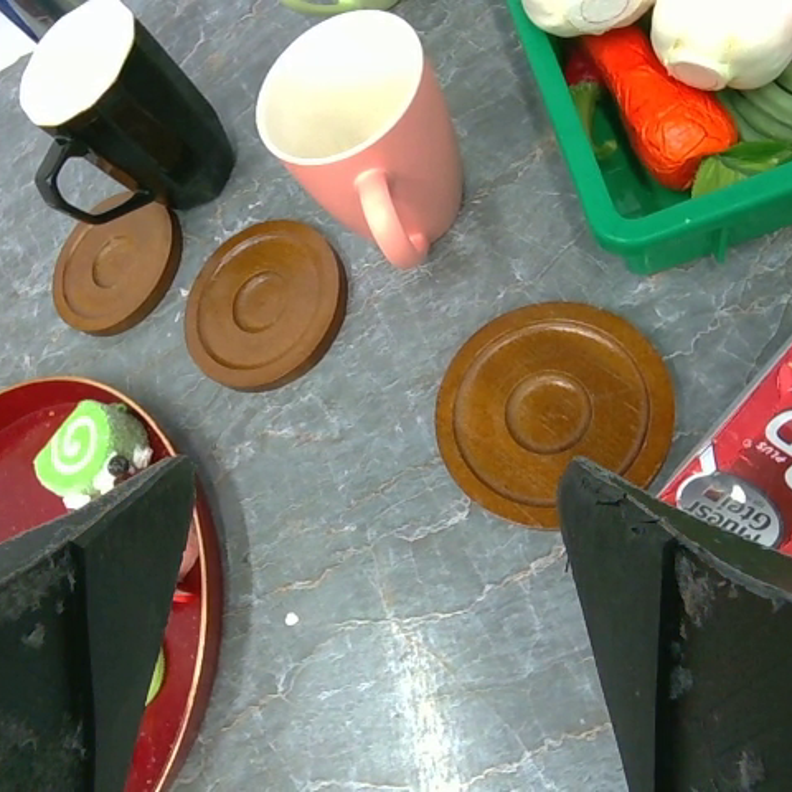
Which way, left or right in the image, would the black mug near (104, 89) be shoved if the pink mug near (353, 114) were pushed straight into it?
left
Camera's view: is rightward or leftward the way to push the black mug near (104, 89) so it ends up touching the pink mug near (353, 114)?
rightward
